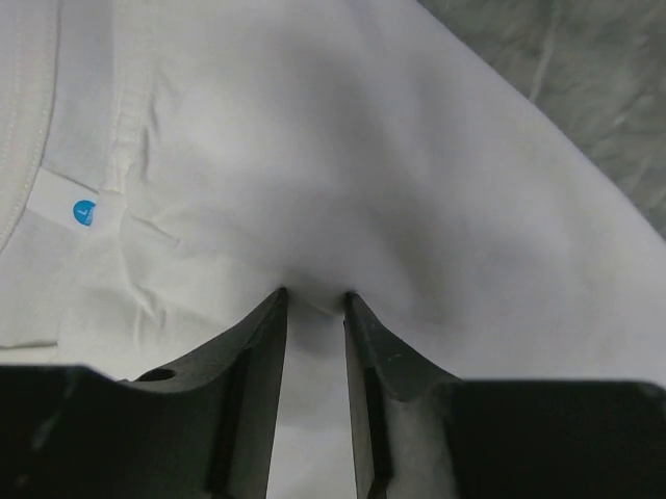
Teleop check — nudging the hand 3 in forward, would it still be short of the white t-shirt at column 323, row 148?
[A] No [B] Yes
A
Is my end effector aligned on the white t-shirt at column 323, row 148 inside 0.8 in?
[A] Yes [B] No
B
